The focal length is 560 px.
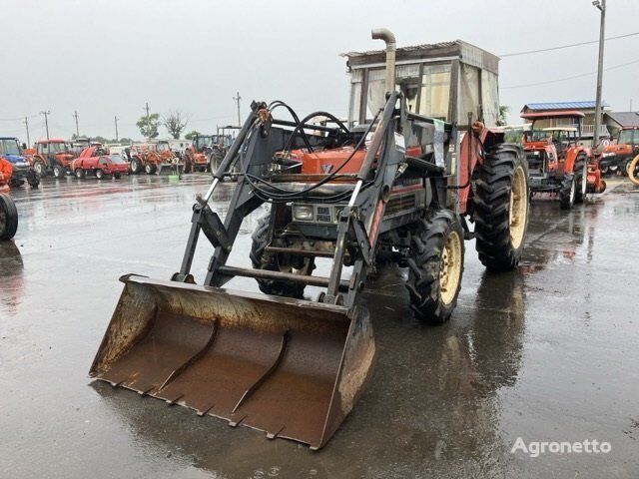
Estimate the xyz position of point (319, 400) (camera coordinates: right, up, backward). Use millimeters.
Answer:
(3, -955, -3311)

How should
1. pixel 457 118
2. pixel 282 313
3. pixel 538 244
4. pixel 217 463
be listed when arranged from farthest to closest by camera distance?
pixel 538 244
pixel 457 118
pixel 282 313
pixel 217 463

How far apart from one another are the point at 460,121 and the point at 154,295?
3712 mm

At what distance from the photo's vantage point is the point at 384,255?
573 centimetres

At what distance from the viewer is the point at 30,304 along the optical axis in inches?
235

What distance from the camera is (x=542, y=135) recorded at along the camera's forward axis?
1472 cm

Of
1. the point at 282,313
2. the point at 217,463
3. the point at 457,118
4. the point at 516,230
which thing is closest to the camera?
the point at 217,463

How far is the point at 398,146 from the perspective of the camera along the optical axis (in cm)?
444

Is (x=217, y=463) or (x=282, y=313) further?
(x=282, y=313)

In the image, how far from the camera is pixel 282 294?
577 centimetres

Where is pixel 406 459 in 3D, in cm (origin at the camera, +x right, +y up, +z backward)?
(47, -118, -300)

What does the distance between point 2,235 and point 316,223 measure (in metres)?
7.41

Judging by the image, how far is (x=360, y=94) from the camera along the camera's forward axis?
6578mm

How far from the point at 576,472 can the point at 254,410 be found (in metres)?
1.79

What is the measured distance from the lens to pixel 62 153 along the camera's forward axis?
34.5 m

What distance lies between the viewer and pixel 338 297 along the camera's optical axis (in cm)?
347

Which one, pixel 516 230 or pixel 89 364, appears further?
pixel 516 230

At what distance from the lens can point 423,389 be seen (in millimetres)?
3820

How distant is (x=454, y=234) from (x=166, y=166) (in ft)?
112

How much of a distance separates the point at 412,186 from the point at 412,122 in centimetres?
68

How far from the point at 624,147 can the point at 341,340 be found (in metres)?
25.0

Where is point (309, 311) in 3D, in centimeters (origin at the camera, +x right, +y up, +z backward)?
(-7, -45, -349)

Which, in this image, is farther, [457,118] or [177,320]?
[457,118]
